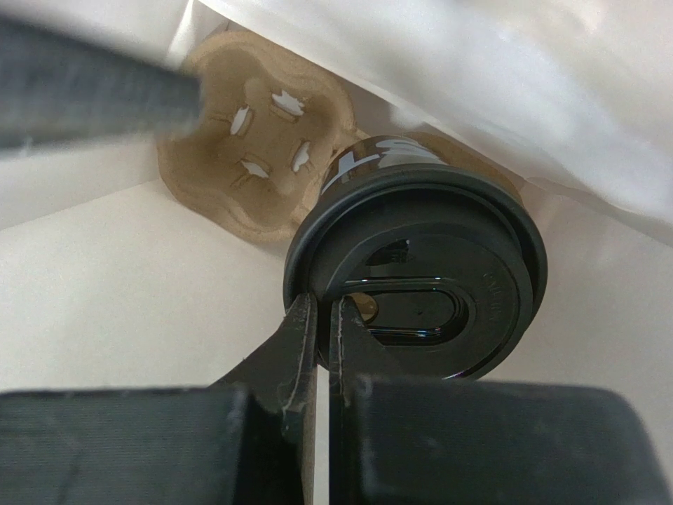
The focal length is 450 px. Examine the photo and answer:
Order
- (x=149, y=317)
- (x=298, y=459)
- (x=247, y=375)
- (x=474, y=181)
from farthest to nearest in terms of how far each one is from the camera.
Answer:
(x=149, y=317)
(x=474, y=181)
(x=247, y=375)
(x=298, y=459)

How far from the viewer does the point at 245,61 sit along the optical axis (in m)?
0.28

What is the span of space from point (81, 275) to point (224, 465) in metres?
0.36

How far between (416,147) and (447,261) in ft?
0.22

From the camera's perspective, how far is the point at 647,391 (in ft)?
1.06

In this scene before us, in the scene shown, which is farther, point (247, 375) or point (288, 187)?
point (288, 187)

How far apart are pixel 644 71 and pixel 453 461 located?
305 millimetres

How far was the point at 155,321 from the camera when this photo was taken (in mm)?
349

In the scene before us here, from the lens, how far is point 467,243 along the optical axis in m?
0.13

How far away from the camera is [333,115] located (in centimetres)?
28.1

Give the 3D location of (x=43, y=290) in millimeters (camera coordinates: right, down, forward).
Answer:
(-234, 30, 351)

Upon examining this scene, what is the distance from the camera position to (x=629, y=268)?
0.30m

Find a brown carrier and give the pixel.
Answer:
(248, 137)

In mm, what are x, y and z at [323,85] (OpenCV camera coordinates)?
(-8, -103, 276)

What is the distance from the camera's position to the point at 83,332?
360mm

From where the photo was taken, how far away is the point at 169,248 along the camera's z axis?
32.7 centimetres

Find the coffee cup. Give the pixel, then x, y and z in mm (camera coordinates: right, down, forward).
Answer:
(428, 284), at (28, 10, 139)

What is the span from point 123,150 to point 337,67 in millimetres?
158

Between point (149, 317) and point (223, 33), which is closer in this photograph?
point (223, 33)
